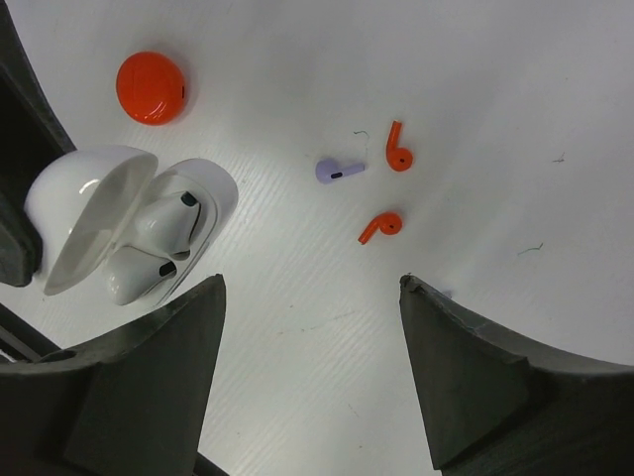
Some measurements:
- Would cropping away the right half of this picture keep the part of the open charging case at (94, 198) in view?
A) yes
B) no
- A
- Which direction, right or left, would you tug the open charging case at (94, 198) to get it farther from the middle of the image?
A) left
B) right
- A
